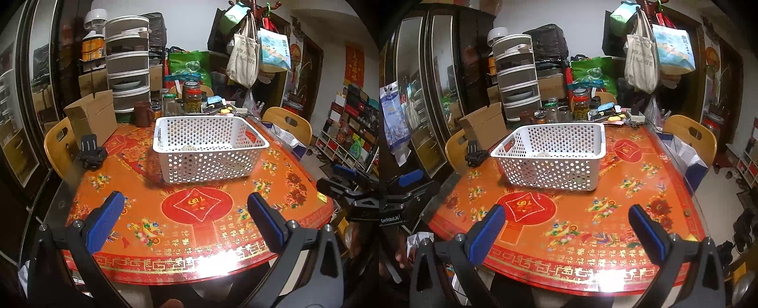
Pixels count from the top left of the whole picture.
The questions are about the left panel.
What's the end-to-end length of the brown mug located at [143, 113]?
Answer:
128 millimetres.
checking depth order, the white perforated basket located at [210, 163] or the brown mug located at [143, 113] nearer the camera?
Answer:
The white perforated basket.
